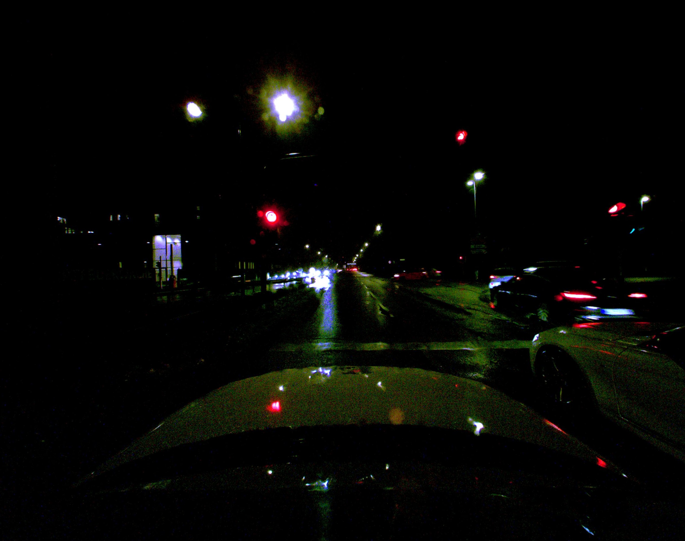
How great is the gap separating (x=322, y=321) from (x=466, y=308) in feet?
18.4

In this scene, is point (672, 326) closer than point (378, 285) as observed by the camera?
Yes

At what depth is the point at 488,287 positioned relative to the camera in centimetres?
1535

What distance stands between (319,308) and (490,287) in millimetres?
11055

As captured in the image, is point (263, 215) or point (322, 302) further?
point (322, 302)

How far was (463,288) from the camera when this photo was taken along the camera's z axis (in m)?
17.8

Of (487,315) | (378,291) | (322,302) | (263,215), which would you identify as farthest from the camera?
(378,291)

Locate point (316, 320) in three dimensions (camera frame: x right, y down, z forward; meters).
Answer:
(-0.92, 1.55, 7.75)

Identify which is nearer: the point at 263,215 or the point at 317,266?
the point at 263,215

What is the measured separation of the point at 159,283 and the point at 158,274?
24.2 feet

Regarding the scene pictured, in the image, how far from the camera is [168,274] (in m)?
34.7

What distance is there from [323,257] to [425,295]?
29.6m

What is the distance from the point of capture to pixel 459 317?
791 centimetres

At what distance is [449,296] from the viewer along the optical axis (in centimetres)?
1355

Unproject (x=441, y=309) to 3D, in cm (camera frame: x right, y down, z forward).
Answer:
(355, 149, 960)

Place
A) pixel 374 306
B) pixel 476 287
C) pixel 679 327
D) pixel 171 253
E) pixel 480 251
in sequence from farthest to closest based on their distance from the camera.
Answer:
pixel 171 253
pixel 480 251
pixel 476 287
pixel 374 306
pixel 679 327

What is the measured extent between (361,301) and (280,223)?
553 cm

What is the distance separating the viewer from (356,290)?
17.8 metres

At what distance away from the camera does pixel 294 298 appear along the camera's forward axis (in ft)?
38.8

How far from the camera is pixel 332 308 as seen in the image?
10.3m

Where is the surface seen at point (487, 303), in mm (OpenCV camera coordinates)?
(5795, 1410, 10608)

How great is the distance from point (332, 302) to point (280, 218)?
4821mm

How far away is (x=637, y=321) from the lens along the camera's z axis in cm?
265
